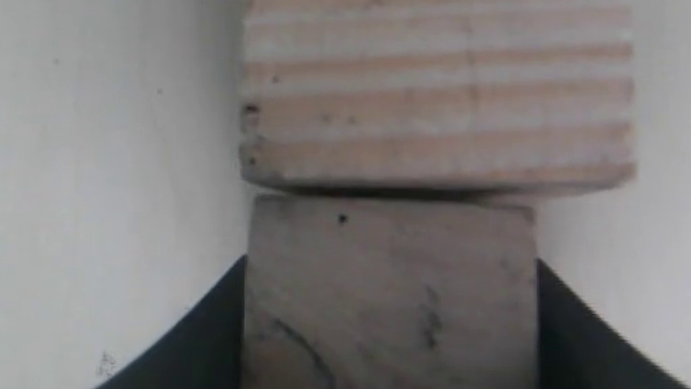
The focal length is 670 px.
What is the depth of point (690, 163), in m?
0.135
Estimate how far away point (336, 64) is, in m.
0.084
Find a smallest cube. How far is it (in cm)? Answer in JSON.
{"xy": [389, 344], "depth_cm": 8.4}
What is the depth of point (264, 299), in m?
0.087
